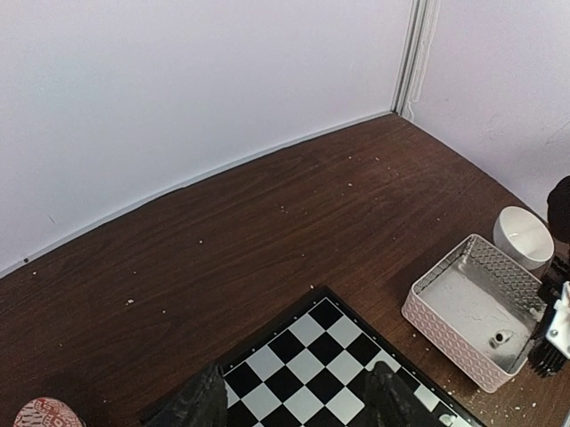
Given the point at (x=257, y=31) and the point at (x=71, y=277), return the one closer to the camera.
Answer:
The point at (x=71, y=277)
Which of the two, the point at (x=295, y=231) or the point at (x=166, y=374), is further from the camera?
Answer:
The point at (x=295, y=231)
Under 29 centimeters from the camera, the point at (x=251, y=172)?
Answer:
No
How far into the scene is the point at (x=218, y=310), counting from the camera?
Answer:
Roughly 36.3 centimeters
